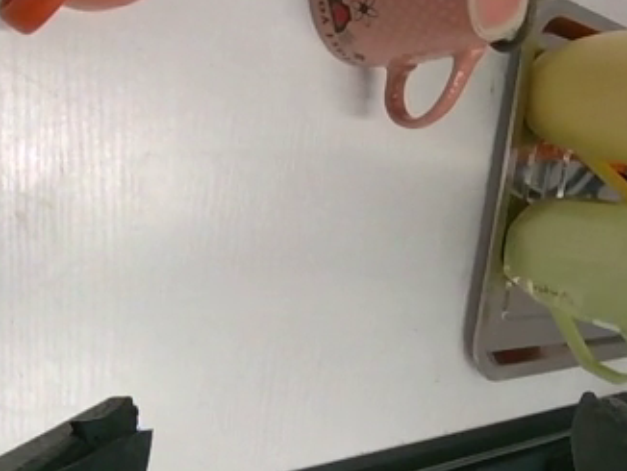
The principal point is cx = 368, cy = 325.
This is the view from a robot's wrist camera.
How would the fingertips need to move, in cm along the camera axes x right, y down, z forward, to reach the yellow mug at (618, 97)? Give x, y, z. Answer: [14.5, -14.8, 28.3]
